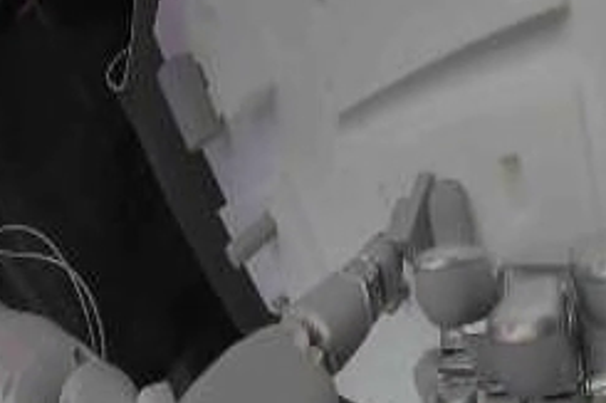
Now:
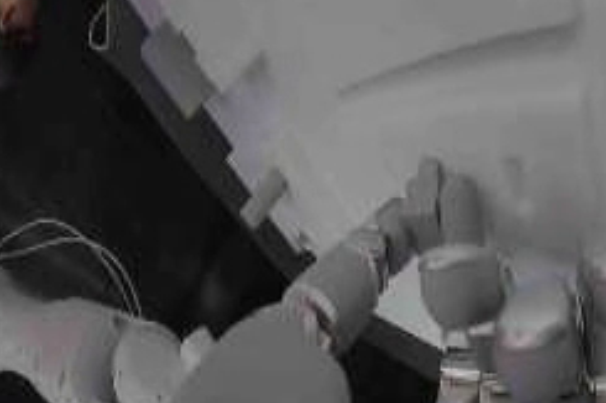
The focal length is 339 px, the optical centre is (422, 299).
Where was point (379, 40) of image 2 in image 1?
[386, 50]
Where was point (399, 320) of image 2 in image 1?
[371, 401]
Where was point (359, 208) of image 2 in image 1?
[343, 254]
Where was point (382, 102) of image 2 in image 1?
[380, 127]
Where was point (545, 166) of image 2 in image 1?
[538, 165]
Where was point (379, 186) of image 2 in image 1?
[368, 226]
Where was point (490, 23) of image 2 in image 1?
[490, 18]
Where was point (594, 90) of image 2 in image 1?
[584, 82]
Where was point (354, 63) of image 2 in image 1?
[360, 77]
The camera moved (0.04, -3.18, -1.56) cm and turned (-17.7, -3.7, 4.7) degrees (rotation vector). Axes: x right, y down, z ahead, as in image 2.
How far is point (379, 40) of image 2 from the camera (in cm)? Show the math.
Match in image 1: (386, 50)
Lens distortion: too large to triangulate
Depth ≈ 9.8 cm
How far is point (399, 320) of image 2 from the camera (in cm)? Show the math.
Match in image 1: (371, 401)
Lens distortion: too large to triangulate
Depth ≈ 33.5 cm
